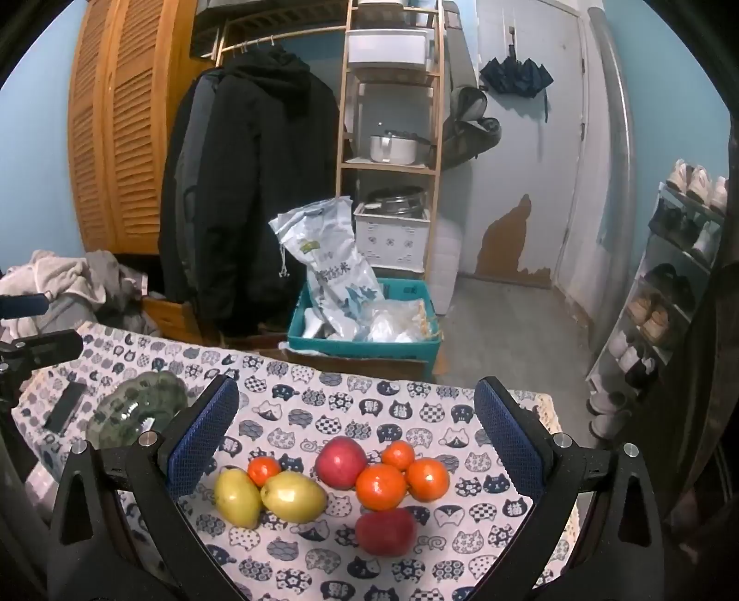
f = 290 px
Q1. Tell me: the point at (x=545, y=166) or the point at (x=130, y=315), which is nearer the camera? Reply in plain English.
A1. Out of the point at (x=545, y=166) and the point at (x=130, y=315), closest to the camera is the point at (x=130, y=315).

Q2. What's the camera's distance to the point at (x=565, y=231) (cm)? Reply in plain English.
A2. The distance between the lens and the point at (x=565, y=231) is 140.6 cm.

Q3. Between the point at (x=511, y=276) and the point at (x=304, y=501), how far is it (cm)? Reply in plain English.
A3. From the point at (x=304, y=501) to the point at (x=511, y=276) it is 176.0 cm.

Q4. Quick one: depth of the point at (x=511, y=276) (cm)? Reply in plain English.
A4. The estimated depth of the point at (x=511, y=276) from the camera is 163.0 cm.

